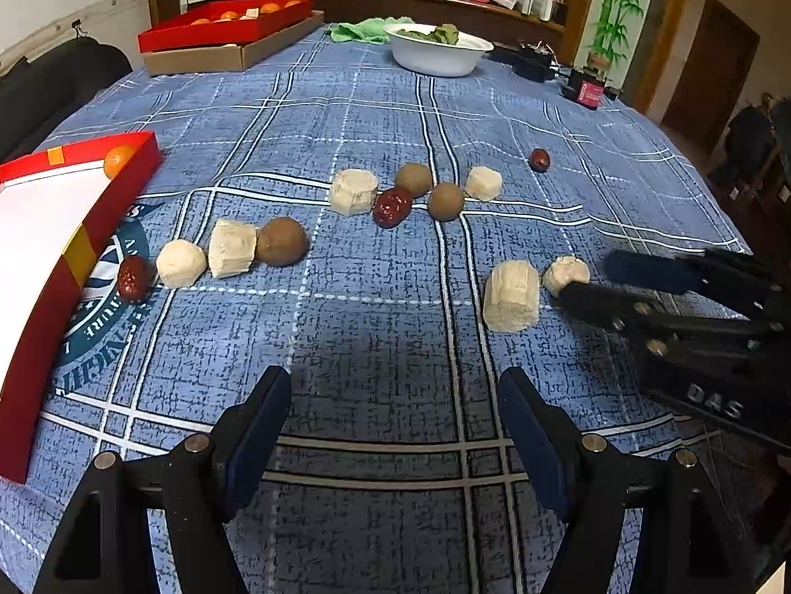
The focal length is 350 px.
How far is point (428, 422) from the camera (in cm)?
12.8
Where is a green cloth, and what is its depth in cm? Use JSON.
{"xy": [369, 32], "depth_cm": 48.9}
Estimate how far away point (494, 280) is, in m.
0.154
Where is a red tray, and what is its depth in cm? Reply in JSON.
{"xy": [178, 32], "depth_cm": 34.7}
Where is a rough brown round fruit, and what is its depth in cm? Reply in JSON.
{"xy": [281, 245], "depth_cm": 16.1}
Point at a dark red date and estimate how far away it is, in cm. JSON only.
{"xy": [394, 205], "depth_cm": 19.1}
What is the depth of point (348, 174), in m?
0.200
